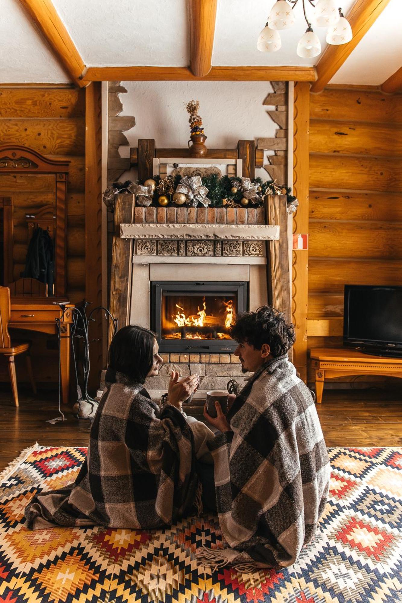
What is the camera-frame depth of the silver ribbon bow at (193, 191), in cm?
330.7
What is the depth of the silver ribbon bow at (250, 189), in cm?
338.7
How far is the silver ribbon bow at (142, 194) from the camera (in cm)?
334.0
